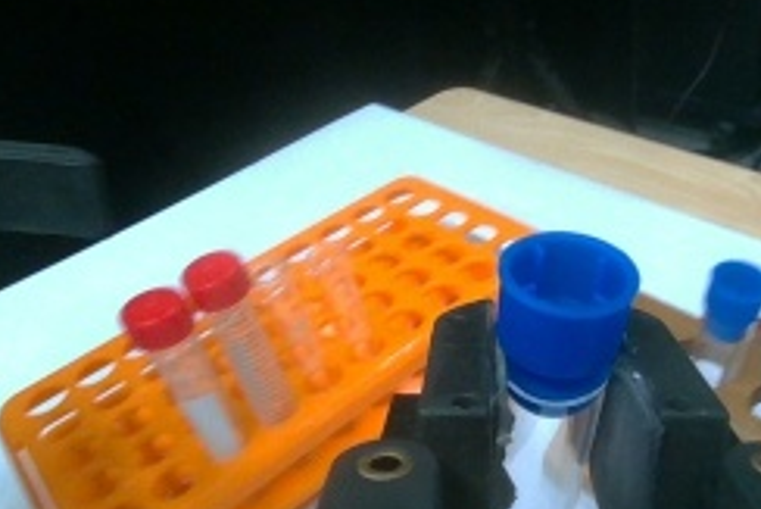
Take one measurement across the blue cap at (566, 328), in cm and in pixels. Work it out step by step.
True span: about 2.1 cm
Endpoints: (562, 404), (571, 236)
Apparent span = sqrt((571 - 562)^2 + (404 - 236)^2) = 168 px
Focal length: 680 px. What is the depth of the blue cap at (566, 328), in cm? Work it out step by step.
Distance from the camera = focal length * true span / apparent span = 680 * 2.1 / 168 = 8.5 cm
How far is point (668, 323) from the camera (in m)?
0.223
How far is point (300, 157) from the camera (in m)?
0.546
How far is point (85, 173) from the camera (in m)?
0.191
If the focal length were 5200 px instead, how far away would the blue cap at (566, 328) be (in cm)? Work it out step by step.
Distance from the camera = focal length * true span / apparent span = 5200 * 2.1 / 168 = 65.0 cm
